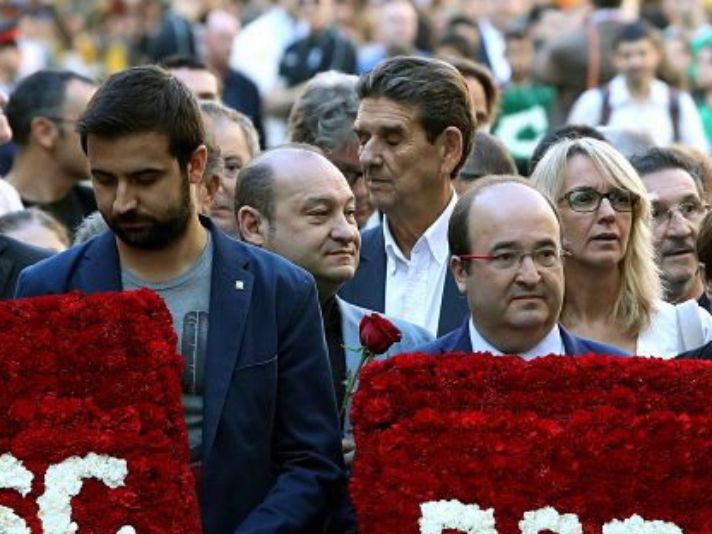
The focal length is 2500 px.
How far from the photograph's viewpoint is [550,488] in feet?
21.3

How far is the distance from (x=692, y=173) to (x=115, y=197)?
11.9 ft

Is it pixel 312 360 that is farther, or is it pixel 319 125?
pixel 319 125

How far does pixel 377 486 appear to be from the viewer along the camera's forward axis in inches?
256

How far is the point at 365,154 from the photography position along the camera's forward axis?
8.70 meters

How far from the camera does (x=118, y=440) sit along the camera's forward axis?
256 inches

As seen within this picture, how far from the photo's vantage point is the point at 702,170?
10.4m

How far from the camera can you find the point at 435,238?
339 inches

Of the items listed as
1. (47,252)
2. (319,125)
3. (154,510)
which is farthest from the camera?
(319,125)

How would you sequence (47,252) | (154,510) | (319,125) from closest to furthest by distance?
(154,510) → (47,252) → (319,125)

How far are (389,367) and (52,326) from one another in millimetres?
896

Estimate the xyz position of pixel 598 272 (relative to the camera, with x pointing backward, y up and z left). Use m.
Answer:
(-8.28, -0.02, -0.81)

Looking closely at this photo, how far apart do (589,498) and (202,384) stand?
3.67ft

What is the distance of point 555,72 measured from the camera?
1508 cm

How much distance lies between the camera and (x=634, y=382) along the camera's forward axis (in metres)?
6.56

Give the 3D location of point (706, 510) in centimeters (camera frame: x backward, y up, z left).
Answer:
(-651, -64, -92)

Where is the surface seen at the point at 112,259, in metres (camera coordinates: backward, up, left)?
(-6.99, 0.02, 0.68)

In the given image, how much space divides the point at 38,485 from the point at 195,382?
56 cm

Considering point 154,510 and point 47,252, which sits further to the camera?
point 47,252

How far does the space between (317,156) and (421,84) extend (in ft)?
1.89

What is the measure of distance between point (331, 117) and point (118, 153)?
3302mm

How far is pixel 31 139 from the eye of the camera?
11295mm
